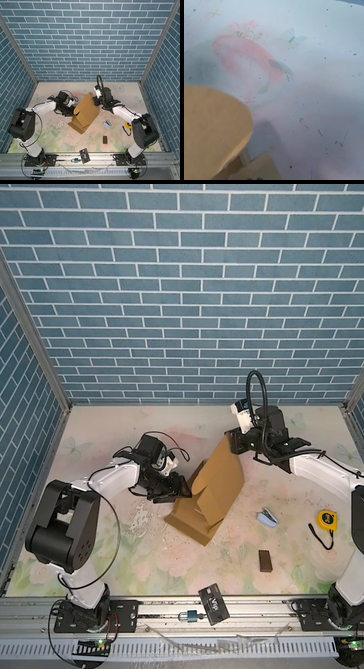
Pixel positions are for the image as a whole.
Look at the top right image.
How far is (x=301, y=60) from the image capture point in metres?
0.32

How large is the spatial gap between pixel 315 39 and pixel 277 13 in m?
0.10

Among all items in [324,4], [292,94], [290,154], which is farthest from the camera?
[324,4]

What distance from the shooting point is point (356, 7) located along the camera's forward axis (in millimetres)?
361

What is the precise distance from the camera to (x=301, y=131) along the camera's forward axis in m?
0.27

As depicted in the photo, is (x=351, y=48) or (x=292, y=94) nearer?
(x=292, y=94)

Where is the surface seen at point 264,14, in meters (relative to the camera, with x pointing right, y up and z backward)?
(-0.022, 0.151, -0.382)

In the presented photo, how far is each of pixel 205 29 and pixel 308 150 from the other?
1.018 ft

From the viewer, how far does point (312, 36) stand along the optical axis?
1.123 ft

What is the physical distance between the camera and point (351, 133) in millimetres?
262

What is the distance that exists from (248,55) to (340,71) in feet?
0.53

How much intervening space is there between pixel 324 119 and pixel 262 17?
9.24 inches

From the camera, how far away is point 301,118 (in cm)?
27.6

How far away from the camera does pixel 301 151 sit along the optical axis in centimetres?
25.6

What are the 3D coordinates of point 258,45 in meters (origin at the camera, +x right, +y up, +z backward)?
(-0.032, 0.082, -0.347)

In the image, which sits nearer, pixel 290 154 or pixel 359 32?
pixel 290 154

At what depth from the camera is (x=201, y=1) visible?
427 mm

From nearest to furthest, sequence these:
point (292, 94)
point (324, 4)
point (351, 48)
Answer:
point (292, 94) < point (351, 48) < point (324, 4)

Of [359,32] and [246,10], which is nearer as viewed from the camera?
[359,32]

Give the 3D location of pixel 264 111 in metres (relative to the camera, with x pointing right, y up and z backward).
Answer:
(-0.016, -0.032, -0.285)

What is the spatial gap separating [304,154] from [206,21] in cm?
33.0

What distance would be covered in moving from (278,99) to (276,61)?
0.07m

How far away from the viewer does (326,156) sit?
25.1 cm
